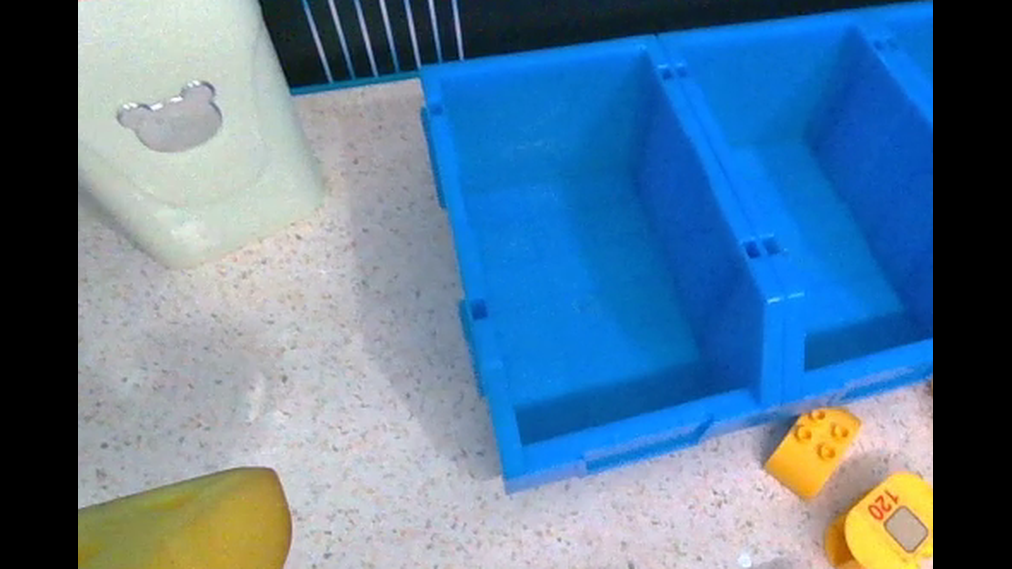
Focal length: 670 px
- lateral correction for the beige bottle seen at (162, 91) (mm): left: 233
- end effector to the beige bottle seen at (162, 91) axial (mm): 268
